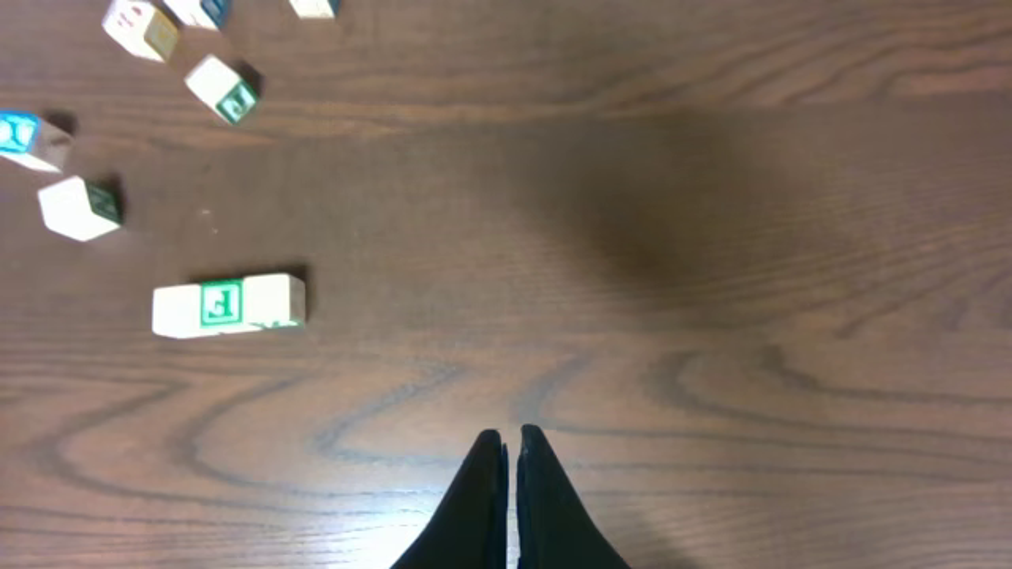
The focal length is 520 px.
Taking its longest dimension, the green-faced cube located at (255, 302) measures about 97 millimetres.
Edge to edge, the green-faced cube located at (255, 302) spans 35 millimetres.
